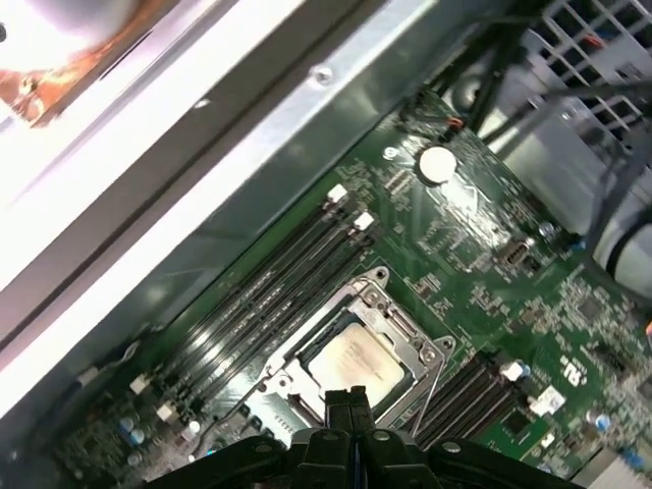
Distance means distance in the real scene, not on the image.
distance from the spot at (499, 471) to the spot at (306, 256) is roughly fifteen centimetres
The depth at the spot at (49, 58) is twenty-four centimetres.
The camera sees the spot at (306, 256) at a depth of twenty-three centimetres.
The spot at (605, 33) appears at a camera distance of twenty centimetres.
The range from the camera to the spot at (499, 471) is ten centimetres.
